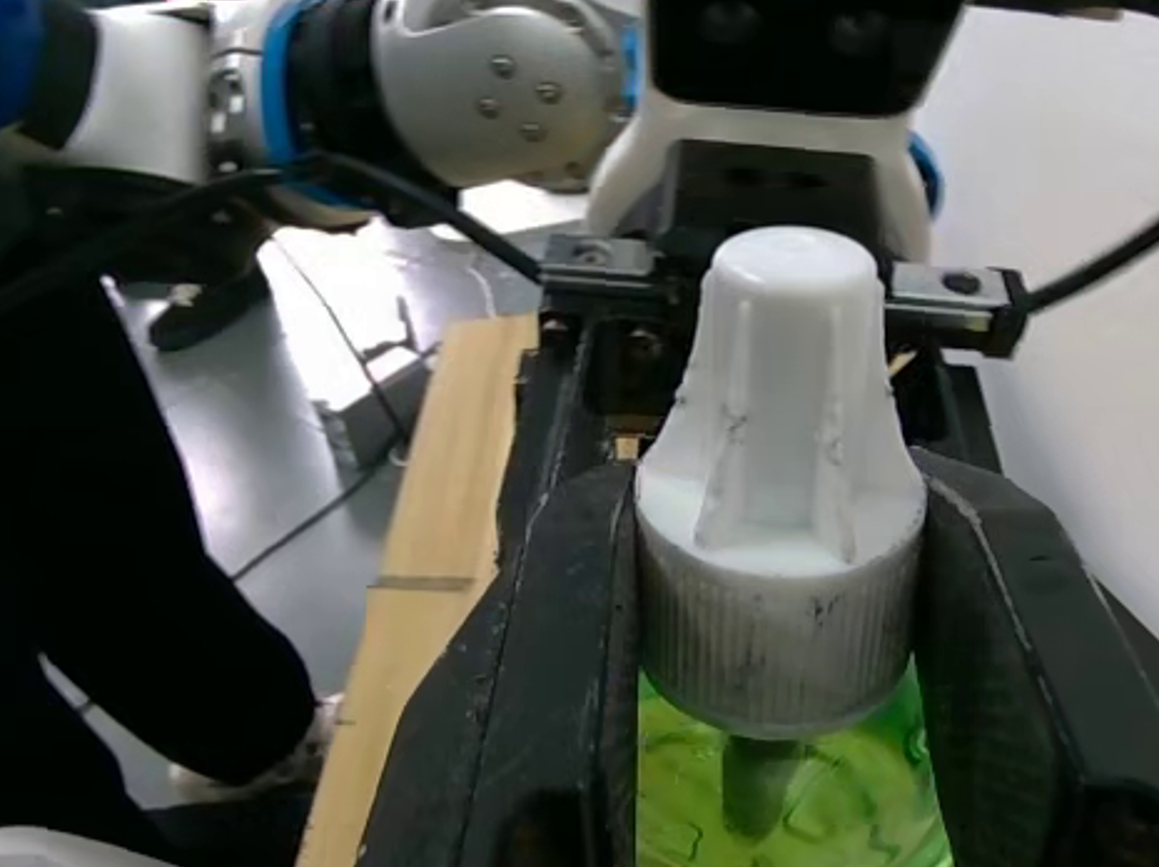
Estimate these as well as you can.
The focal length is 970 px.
* **the green bottle @ (793, 858) distance from lens:** 98 mm
* **the white cap width:** 25 mm
* **the white cap max extent:** 46 mm
* **depth of the white cap:** 82 mm
